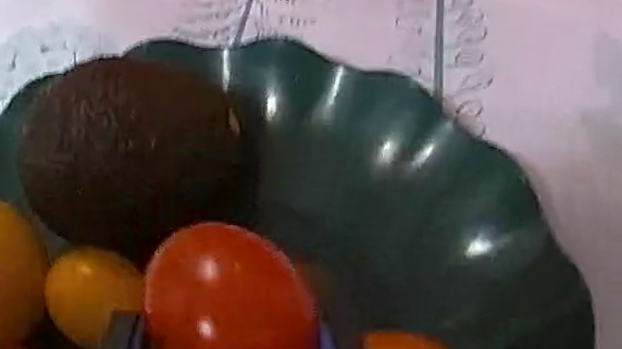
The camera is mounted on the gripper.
Real-world size check: the red tomato near (x=229, y=314) or the avocado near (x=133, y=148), which is smaller?
The red tomato
When the avocado is moved to the dark green scalloped plate near (x=418, y=216), does it go right or left in the photo?
Right
Which way, left or right, should the avocado be dragged across the image to reach the red tomato near (x=229, y=314)?
Right
